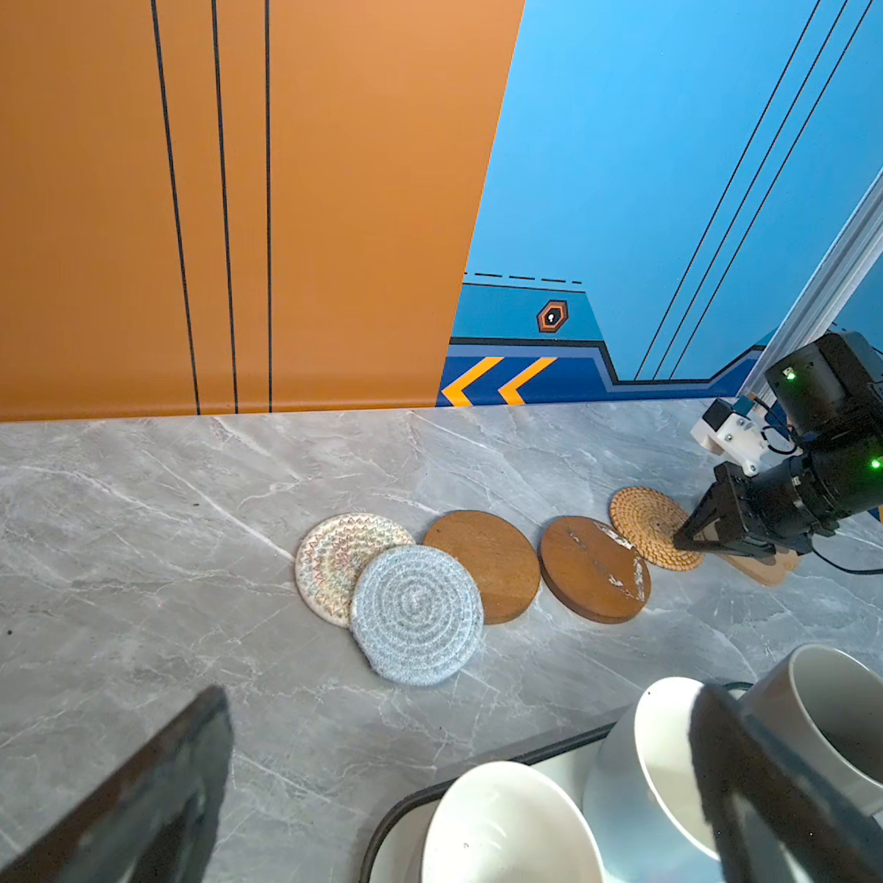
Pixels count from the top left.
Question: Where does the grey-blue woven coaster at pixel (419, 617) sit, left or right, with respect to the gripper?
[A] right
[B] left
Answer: [B]

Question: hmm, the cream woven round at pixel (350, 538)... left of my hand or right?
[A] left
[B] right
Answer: [A]

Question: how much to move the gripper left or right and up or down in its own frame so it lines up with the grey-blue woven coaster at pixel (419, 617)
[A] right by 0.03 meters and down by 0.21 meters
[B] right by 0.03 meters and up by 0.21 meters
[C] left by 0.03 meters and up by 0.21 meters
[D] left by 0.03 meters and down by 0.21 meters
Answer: [D]

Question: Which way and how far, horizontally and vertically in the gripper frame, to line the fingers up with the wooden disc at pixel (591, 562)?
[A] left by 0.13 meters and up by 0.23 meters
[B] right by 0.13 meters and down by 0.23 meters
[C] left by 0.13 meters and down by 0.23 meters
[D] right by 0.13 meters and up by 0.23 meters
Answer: [B]

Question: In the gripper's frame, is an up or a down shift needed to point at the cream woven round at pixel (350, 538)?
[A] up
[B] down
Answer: [B]

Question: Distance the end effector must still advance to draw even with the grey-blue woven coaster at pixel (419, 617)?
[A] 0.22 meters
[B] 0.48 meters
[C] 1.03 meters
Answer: [A]

